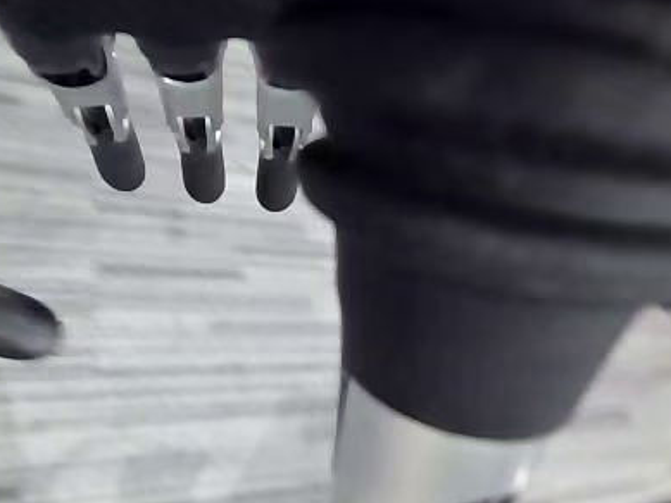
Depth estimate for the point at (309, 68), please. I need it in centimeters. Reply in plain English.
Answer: Measured from the camera, the point at (309, 68) is 6.1 cm away.
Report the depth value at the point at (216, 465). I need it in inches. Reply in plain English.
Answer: The distance from the camera to the point at (216, 465) is 22.0 in.
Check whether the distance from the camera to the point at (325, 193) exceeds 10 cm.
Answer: No
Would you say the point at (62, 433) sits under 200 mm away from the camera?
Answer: No
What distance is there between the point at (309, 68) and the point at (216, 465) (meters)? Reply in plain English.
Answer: The segment joining the point at (309, 68) and the point at (216, 465) has a length of 0.578 m.
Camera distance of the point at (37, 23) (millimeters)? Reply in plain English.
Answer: From the lens, the point at (37, 23) is about 81 mm away.
